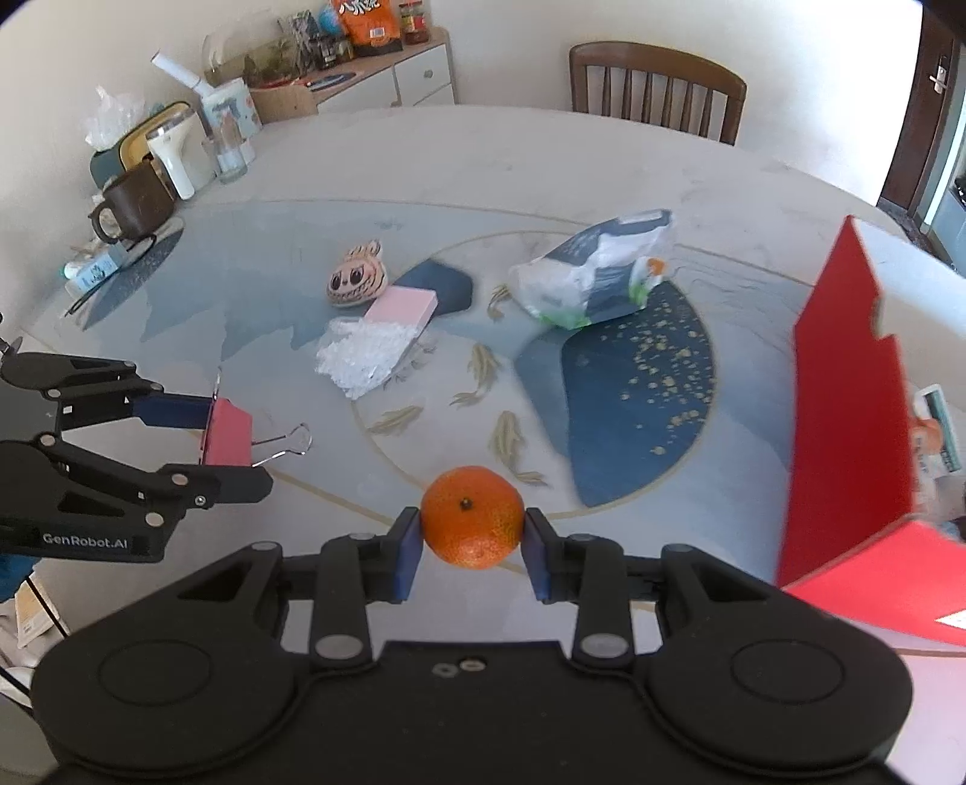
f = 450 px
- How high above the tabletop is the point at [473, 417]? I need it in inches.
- 0.0 inches
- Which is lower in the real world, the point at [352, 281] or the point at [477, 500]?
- the point at [352, 281]
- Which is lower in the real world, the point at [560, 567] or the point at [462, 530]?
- the point at [462, 530]
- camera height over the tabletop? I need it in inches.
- 8.7 inches
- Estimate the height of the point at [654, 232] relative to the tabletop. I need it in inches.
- 2.5 inches
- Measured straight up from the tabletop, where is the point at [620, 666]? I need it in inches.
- 6.2 inches
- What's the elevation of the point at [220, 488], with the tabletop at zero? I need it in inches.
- 3.2 inches
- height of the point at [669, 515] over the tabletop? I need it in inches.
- 0.0 inches
